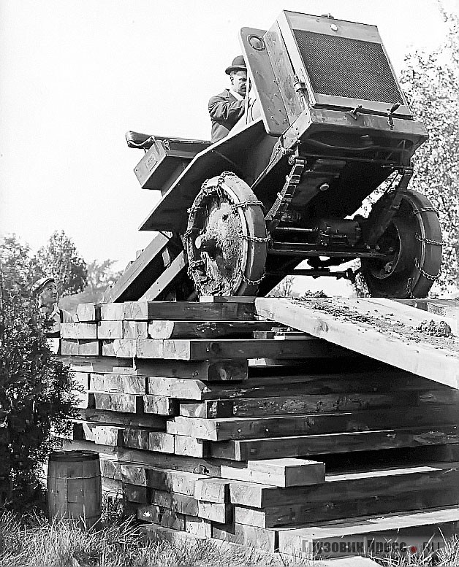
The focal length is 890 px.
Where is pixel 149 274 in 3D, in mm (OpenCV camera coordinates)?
(-812, -96, 9062)

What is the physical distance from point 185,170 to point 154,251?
1114 mm

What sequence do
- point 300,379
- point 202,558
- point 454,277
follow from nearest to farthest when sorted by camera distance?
point 202,558
point 300,379
point 454,277

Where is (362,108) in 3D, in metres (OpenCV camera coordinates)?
(1.11, -1.46, 7.42)

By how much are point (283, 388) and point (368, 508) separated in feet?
3.52

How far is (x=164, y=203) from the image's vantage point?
8297mm

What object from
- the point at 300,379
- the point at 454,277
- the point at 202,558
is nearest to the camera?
the point at 202,558

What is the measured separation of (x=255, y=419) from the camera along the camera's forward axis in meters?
6.32

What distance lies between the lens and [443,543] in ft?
19.4

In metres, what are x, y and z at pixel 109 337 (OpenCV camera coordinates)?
(-0.99, 0.45, 7.41)

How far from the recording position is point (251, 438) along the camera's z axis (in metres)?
6.28

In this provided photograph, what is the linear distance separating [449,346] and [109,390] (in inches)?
123

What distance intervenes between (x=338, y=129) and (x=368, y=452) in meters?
2.72

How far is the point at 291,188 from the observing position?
7.46 meters

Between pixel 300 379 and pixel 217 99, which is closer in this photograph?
pixel 300 379

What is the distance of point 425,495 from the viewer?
6574mm

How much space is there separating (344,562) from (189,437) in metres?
1.62

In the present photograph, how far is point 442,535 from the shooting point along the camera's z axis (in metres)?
6.01

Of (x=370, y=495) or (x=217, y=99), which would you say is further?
(x=217, y=99)

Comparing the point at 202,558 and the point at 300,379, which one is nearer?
the point at 202,558

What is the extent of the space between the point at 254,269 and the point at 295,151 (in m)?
1.02

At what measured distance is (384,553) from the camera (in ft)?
18.5

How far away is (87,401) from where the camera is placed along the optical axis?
796cm
